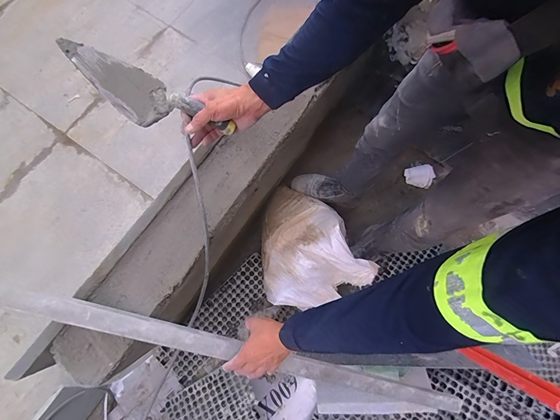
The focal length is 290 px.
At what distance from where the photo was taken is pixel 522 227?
238 millimetres

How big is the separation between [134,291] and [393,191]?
1111mm

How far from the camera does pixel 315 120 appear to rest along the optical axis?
111.1cm

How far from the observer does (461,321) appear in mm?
259

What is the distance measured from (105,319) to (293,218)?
0.685 m

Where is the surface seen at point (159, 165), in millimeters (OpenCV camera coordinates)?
(-453, -164, 1077)

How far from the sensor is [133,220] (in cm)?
101.6

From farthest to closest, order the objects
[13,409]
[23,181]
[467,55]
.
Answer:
1. [23,181]
2. [13,409]
3. [467,55]

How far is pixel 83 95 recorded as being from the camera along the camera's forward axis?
1130 millimetres

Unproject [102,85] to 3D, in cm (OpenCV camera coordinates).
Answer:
(-31.0, -21.6, 49.7)

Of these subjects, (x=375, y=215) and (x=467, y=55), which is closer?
(x=467, y=55)

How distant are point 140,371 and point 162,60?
1205 millimetres

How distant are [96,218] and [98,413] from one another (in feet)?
2.267

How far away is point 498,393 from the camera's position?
3.177 ft

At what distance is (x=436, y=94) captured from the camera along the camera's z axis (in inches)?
24.27

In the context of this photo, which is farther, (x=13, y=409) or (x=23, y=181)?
(x=23, y=181)

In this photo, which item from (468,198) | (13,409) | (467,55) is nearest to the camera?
(467,55)

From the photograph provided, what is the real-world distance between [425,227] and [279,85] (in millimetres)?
468

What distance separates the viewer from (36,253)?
3.158 feet

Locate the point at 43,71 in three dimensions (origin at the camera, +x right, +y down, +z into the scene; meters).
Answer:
(-0.958, -0.557, 1.140)

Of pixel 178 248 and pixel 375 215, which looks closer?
pixel 178 248

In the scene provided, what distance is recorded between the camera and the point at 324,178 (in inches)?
47.41

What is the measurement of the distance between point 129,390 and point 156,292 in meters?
0.700
